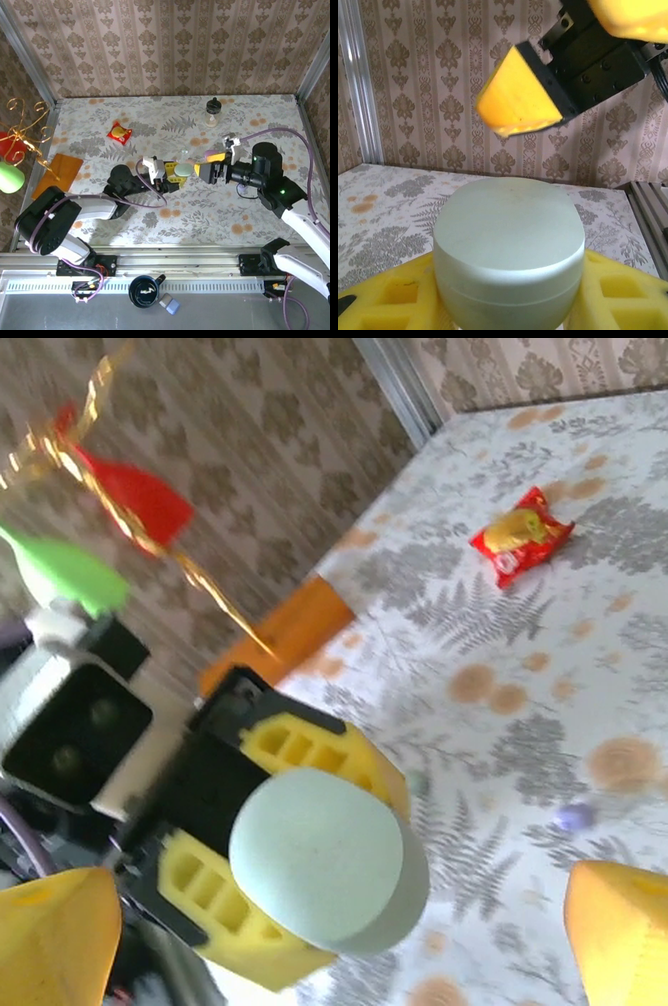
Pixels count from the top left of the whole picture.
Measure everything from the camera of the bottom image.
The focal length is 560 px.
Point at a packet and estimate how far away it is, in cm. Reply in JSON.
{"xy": [524, 525], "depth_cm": 52.5}
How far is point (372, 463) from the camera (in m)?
0.866
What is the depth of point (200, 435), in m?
0.723
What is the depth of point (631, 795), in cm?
34.4
